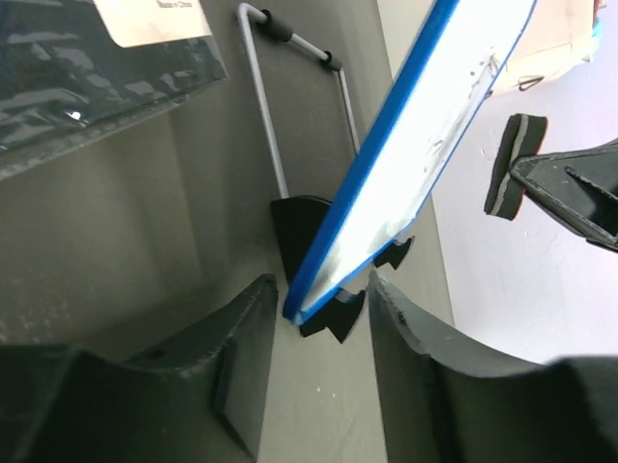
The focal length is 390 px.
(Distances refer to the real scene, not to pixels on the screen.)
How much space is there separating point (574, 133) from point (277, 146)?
2.345 ft

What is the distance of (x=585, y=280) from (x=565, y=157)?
0.648 m

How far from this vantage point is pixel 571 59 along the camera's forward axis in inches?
23.94

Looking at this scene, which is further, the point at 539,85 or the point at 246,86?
the point at 539,85

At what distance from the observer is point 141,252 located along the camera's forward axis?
118 mm

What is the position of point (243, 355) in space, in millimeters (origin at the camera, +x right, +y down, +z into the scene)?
(-15, 28, 88)

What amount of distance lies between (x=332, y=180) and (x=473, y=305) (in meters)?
0.677

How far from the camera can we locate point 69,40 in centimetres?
8.9

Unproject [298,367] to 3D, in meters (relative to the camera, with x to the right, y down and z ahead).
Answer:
(-0.005, 0.067, 0.192)

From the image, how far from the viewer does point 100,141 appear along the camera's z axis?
0.364 feet

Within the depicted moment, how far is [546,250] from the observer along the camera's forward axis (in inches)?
29.82

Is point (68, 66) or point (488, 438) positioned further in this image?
point (68, 66)

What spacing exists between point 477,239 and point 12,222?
2.711 feet

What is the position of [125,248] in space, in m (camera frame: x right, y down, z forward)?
(-0.053, 0.005, 0.113)

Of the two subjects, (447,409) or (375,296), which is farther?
(375,296)

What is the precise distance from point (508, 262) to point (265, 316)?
0.794 m

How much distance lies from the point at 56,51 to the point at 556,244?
86.1 centimetres

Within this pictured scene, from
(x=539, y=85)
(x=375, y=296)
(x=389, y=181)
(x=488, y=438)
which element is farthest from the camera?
(x=539, y=85)

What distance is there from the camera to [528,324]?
804mm

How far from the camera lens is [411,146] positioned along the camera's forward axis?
0.499 ft

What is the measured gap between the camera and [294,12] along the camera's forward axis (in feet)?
0.862

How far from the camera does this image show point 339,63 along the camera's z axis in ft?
1.072

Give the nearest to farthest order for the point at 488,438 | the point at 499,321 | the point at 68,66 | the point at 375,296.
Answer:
the point at 488,438, the point at 68,66, the point at 375,296, the point at 499,321
